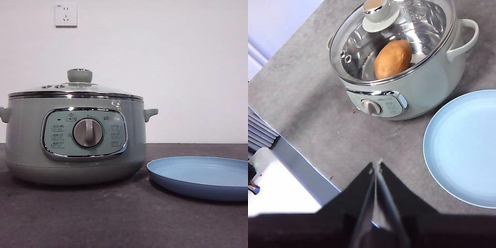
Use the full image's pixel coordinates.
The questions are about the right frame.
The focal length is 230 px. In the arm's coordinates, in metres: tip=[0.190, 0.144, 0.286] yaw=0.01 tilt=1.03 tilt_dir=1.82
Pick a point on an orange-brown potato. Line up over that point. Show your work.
Orange-brown potato: at (392, 58)
Going straight down, the gripper lands at: (440, 242)
Gap right in the picture ≈ -0.029 m
Gap up in the picture ≈ 0.294 m
Picture right, in the arm's axes = (cos(yaw), sin(yaw)) = (cos(0.01), sin(0.01)) = (1.000, 0.010)
Picture up, in the arm's axes = (-sin(yaw), cos(yaw)) = (-0.010, 1.000)
Move = gap right · picture right + gap up · picture up = -0.029 · (1.000, 0.010) + 0.294 · (-0.010, 1.000) = (-0.032, 0.294) m
New position = tip + move = (0.190, 0.144) + (-0.032, 0.294) = (0.158, 0.438) m
Length of the move = √((-0.032)² + 0.294²) = 0.296 m
Lined up to begin with (within 0.02 m)? 0.296 ≥ 0.02, so no
